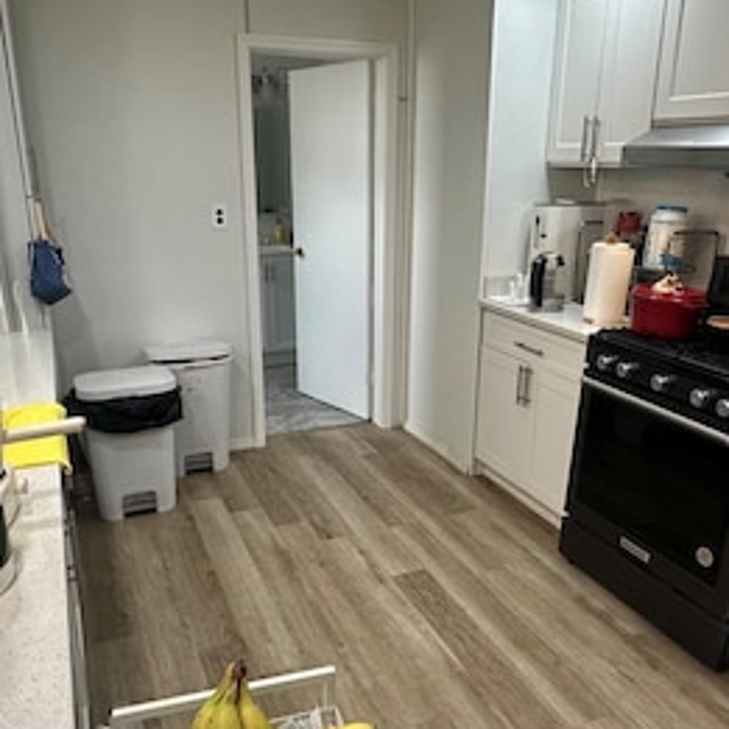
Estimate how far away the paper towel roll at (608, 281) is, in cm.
261.1
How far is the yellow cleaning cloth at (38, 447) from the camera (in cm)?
167.2
